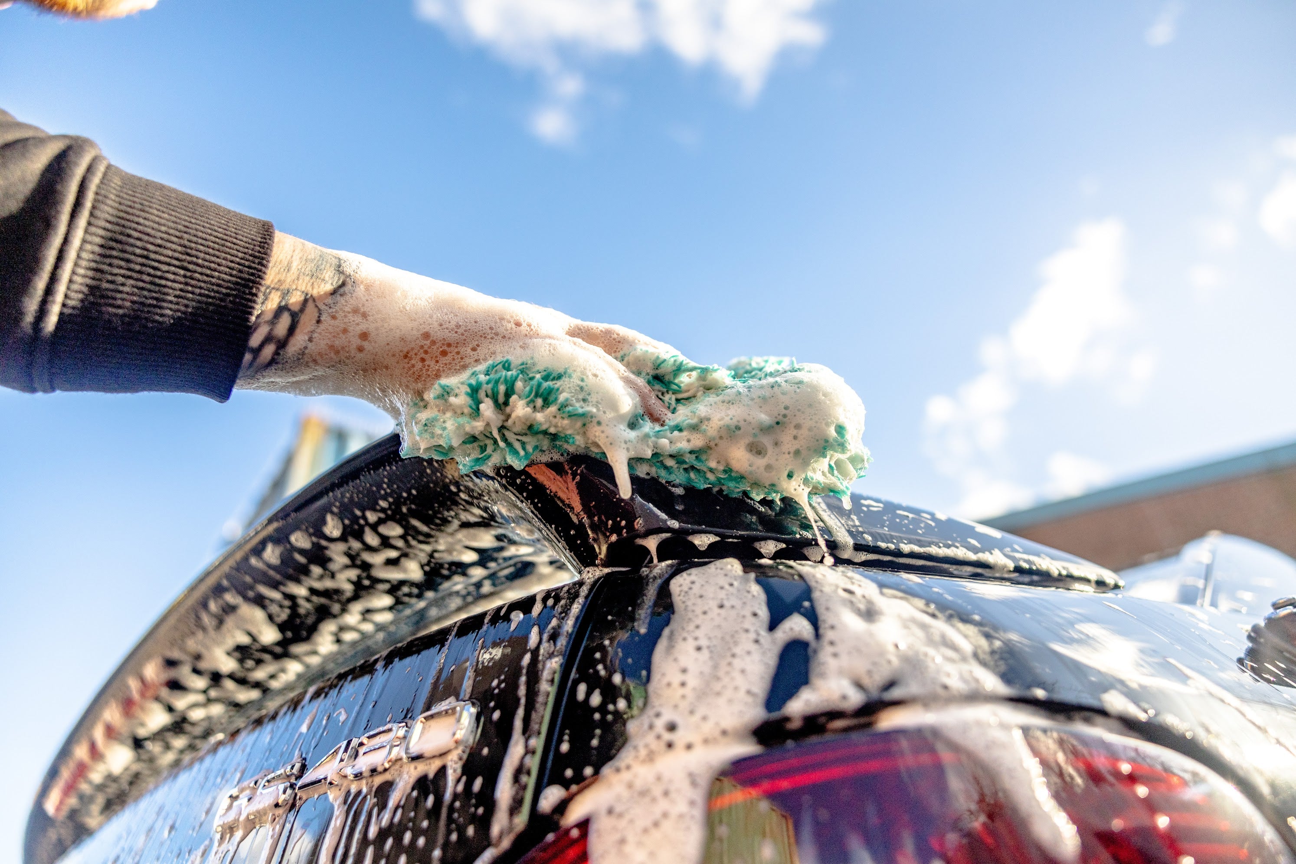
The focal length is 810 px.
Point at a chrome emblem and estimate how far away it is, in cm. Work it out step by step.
Location: (346, 767)
Edge pixels: (217, 819), (476, 715)
Apparent span = sqrt((476 - 217)**2 + (819 - 715)**2) = 279 px
Actual span ~ 11.1 cm
Distance = focal length * actual span / apparent span = 810 * 11.1 / 279 = 32.2 cm
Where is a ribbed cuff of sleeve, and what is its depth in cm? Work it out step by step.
Location: (157, 293)
Edge pixels: (82, 389), (224, 210)
Apparent span = sqrt((224 - 82)**2 + (389 - 210)**2) = 228 px
Actual span ~ 10.9 cm
Distance = focal length * actual span / apparent span = 810 * 10.9 / 228 = 38.7 cm
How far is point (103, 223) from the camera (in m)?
0.367
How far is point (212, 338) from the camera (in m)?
0.398
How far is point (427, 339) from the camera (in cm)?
42.3
